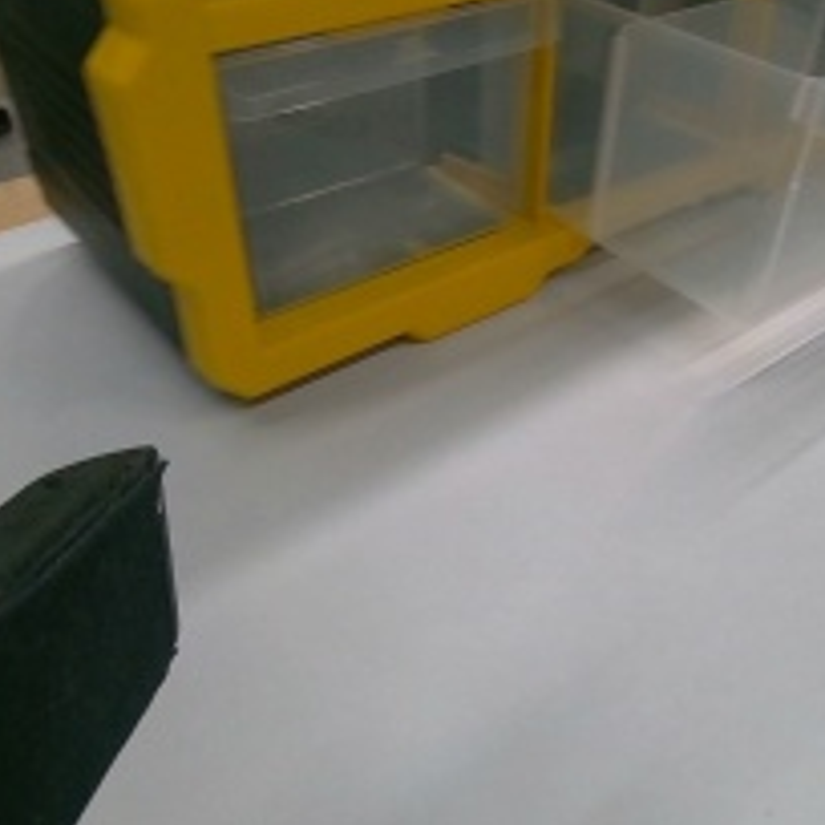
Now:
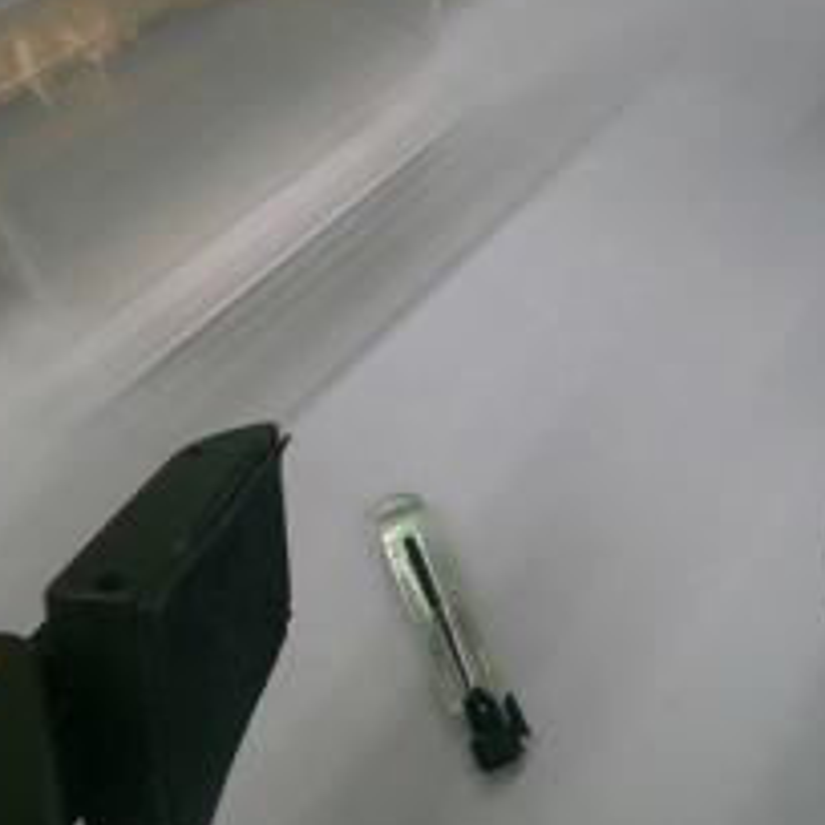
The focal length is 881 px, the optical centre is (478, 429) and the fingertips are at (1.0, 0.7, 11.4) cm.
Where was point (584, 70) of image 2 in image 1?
out of view
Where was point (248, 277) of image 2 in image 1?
[795, 341]
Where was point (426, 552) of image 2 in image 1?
out of view
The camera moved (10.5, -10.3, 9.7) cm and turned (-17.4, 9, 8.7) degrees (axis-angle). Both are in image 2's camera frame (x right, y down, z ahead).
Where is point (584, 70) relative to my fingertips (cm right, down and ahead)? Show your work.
Same point in image 1: out of view, so can't triangulate
Depth ~ 25.0 cm
Right of the camera = (x - centre x) * depth / focal length = (584 - 478) * 25.0 / 881 = 3.0 cm
Down from the camera = (y - centre y) * depth / focal length = (70 - 429) * 25.0 / 881 = -10.2 cm
Offset = (right, down, depth) - fingertips = (3.0, -10.2, 25.0) - (1.0, 0.7, 11.4) = (2.0, -10.9, 13.6) cm
Would the fingertips close on that exact spot? no
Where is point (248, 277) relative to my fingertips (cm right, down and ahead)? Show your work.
Same point in image 1: (795, 341)
Lens distortion: small
Corrected for the turn = (795, 341) rotated by (17.4, -9, -8.7) degrees = (628, 24)
Parallax in x = 628 - 248 = 380 px
Pixels from centre = 628 - 478 = 150 px
Depth = (focal length * move right - pixels from centre * move ahead) / parallax = (881 * 10.5 - 150 * 9.7) / 380 = (9250.5 - 1455) / 380 = 7795.5 / 380 = 20.5 cm
Right of the camera = (x - centre x) * depth / focal length = (248 - 478) * 20.5 / 881 = -5.4 cm
Down from the camera = (y - centre y) * depth / focal length = (277 - 429) * 20.5 / 881 = -3.5 cm
Offset = (right, down, depth) - fingertips = (-5.4, -3.5, 20.5) - (1.0, 0.7, 11.4) = (-6.4, -4.2, 9.1) cm
Would the fingertips close on that exact spot? no
